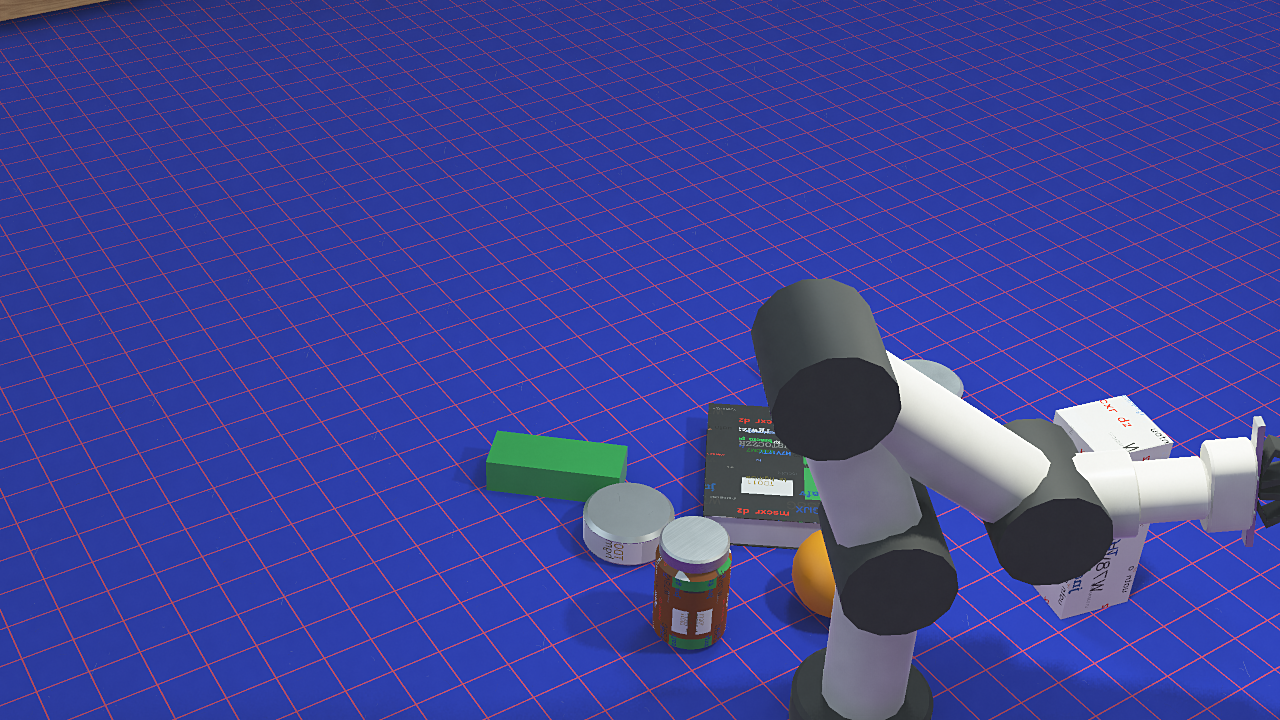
The camera's distance to the block near (553, 466) comes out to 1.53 meters.
The camera sees the jar near (691, 582) at a depth of 1.33 meters.
Looking through the camera, the book near (756, 481) is about 1.52 meters away.
